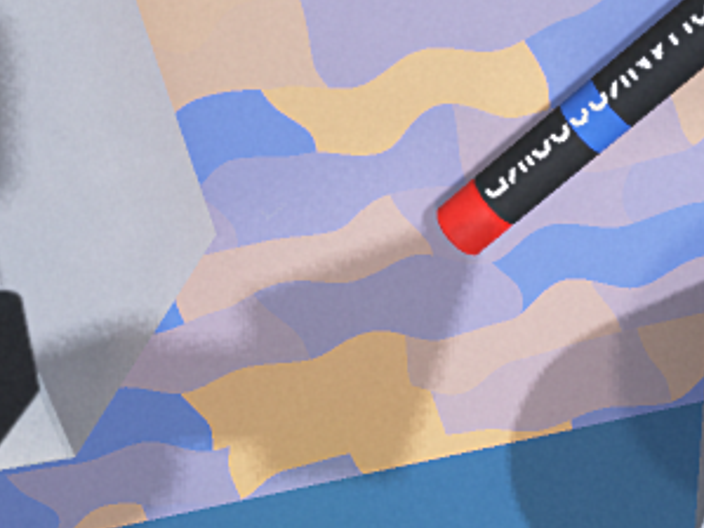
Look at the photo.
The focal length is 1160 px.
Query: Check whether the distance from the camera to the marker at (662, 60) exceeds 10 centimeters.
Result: yes
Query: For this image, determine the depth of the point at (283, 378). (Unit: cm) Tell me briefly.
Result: The point at (283, 378) sits about 28.7 centimeters away.
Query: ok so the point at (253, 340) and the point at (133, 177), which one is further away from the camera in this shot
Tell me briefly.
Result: I'd go with the point at (253, 340).
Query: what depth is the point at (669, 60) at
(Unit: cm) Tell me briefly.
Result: Its depth is about 22.4 centimeters.
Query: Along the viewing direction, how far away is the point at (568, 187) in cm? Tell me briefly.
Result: The point at (568, 187) sits about 25.4 centimeters away.
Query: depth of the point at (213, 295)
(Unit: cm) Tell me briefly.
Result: I'd estimate 28.0 centimeters.
